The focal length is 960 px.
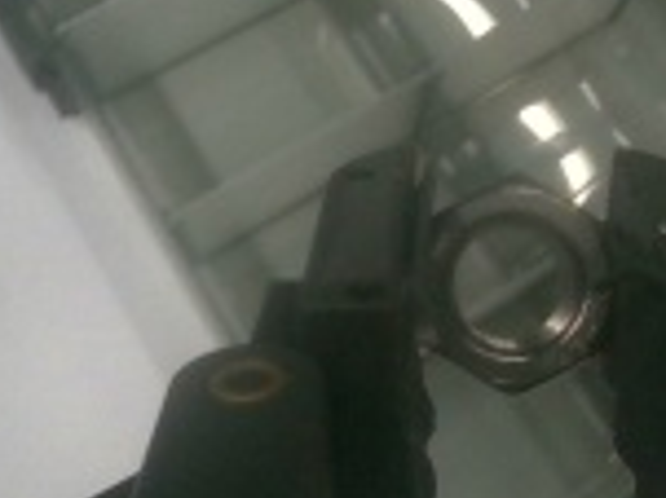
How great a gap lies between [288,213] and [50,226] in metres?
0.057

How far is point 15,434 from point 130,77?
0.288 ft

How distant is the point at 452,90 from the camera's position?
223mm

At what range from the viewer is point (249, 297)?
0.233 meters

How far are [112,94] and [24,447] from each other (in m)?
0.086

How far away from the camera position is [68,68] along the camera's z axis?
20.9 centimetres

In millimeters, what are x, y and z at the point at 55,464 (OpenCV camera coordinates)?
(-62, 48, 227)

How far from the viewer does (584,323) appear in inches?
3.57

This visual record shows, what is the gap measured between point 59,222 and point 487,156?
0.349 feet

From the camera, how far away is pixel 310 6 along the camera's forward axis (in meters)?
0.248

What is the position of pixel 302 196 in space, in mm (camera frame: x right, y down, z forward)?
(-7, -13, 232)

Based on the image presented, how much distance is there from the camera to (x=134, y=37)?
0.221m

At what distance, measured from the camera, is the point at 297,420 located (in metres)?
0.068

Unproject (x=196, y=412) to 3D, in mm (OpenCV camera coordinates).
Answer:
(-9, 11, 69)

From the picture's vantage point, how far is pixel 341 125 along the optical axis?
20.2 centimetres

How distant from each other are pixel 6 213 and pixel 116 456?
64 mm

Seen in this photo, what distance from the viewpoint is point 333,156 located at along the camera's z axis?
21.7cm

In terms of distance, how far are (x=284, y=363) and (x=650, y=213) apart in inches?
1.38
